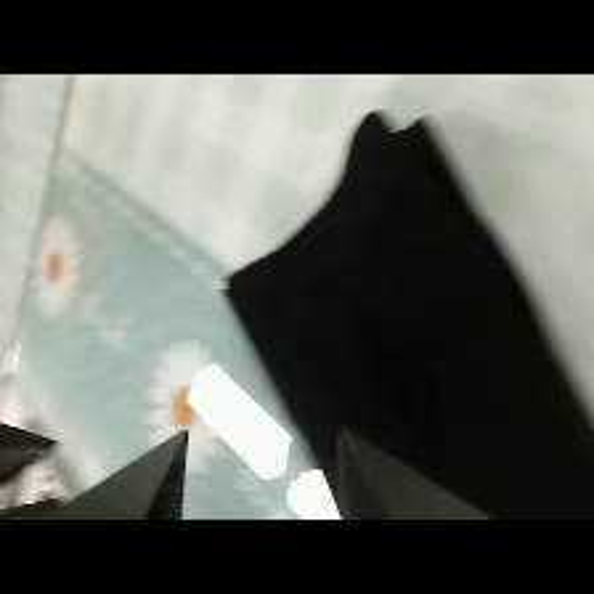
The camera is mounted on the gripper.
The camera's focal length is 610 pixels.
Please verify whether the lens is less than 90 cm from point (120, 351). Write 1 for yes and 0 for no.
1

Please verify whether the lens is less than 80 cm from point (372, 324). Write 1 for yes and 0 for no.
1

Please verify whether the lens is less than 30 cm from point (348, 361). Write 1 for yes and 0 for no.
0

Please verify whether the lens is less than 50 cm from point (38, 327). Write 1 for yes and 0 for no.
0

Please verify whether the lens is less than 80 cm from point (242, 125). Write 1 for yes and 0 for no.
1

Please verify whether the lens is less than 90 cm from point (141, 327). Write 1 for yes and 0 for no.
1

